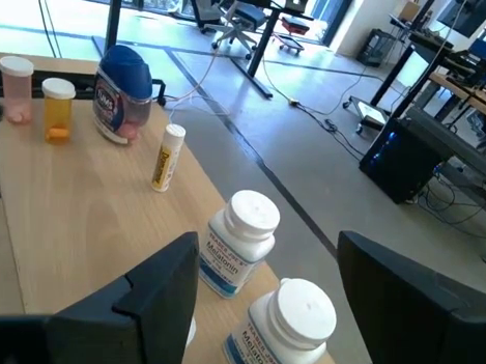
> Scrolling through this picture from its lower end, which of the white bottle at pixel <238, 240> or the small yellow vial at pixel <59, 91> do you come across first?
the white bottle
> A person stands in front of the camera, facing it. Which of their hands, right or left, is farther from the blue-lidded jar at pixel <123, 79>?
left
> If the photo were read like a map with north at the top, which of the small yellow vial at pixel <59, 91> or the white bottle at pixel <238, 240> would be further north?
the small yellow vial
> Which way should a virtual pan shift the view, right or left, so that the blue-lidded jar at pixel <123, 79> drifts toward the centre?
left
